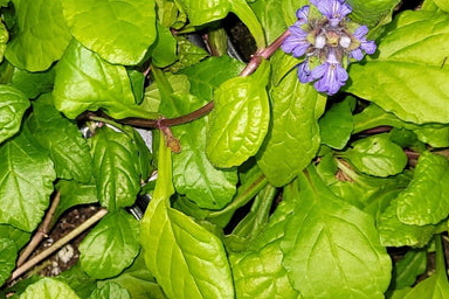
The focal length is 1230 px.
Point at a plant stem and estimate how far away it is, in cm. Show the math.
Pixel: (59, 244)
Edge pixels: (11, 278), (106, 210)
Size in the image = √((106 - 11)² + (278 - 210)²) = 117 px
Actual size ≈ 6.1 cm
Depth = focal length · actual size / size in the image = 1230 · 6.1 / 117 = 64.1 cm
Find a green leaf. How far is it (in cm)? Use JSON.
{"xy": [334, 252], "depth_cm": 55.4}
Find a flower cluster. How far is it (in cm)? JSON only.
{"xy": [326, 40], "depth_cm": 49.1}
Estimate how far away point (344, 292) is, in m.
0.549
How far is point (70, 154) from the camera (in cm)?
57.6
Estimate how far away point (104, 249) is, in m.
0.590
